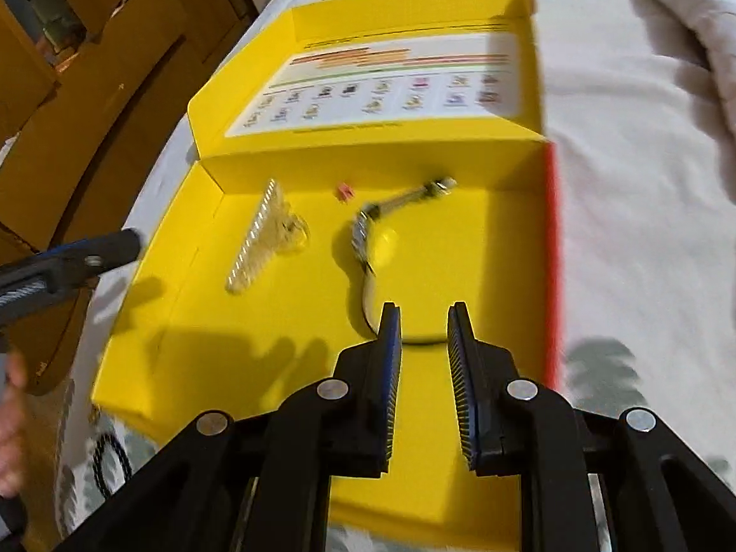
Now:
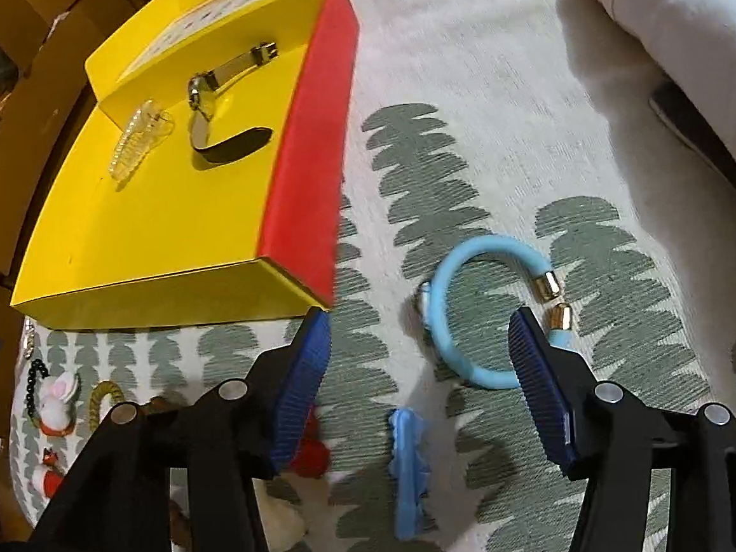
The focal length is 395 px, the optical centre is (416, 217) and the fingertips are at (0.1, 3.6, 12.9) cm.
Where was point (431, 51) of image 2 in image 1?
[627, 266]
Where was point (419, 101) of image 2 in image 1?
[616, 338]
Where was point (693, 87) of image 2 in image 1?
out of view
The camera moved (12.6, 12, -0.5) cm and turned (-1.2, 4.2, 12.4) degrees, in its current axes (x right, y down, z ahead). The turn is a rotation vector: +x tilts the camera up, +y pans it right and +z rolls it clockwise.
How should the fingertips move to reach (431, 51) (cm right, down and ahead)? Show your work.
In image 1: (627, 266)
Lens distortion: too large to triangulate
Depth ≈ 26.9 cm
Right of the camera ≈ 1.0 cm
Down from the camera ≈ -12.0 cm
Offset = (right, down, depth) - fingertips = (1.0, -12.0, 26.9) - (0.1, 3.6, 12.9) = (0.9, -15.6, 14.0) cm
Would the fingertips close on that exact spot? no
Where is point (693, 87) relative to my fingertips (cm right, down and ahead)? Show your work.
In image 1: out of view, so can't triangulate
Depth ≈ 16.5 cm
Right of the camera ≈ 14.8 cm
Down from the camera ≈ -7.0 cm
Offset = (right, down, depth) - fingertips = (14.8, -7.0, 16.5) - (0.1, 3.6, 12.9) = (14.7, -10.6, 3.6) cm
Would the fingertips close on that exact spot? no
